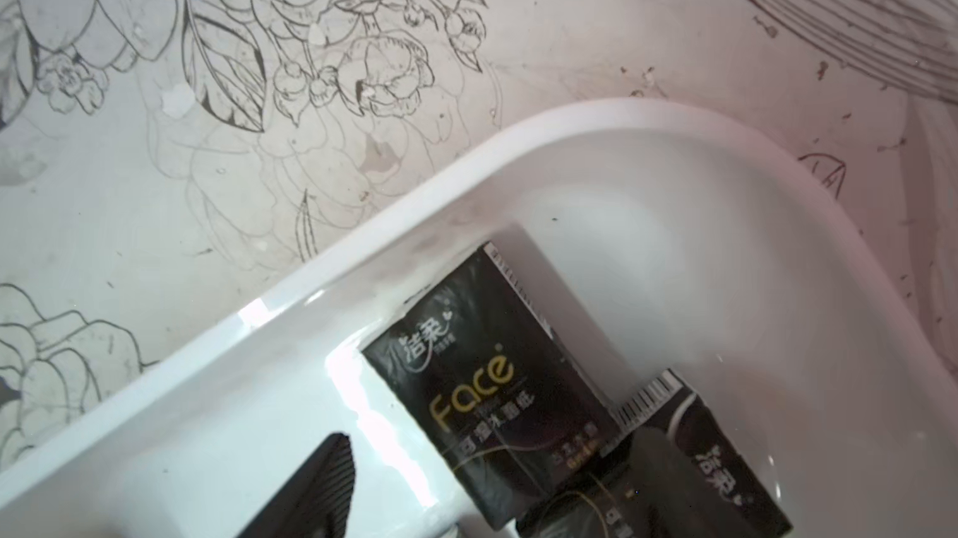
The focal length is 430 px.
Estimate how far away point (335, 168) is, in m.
0.145
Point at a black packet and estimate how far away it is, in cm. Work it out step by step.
Location: (472, 361)
Endpoints: (424, 295), (563, 482)
Span in the image = √((563 − 424)² + (482 − 295)²) = 233 px
True span ≈ 6.3 cm
Depth = focal length × true span / span in the image = 430 × 6.3 / 233 = 11.6 cm
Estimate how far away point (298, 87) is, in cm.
14.5
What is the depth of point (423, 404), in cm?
12.1
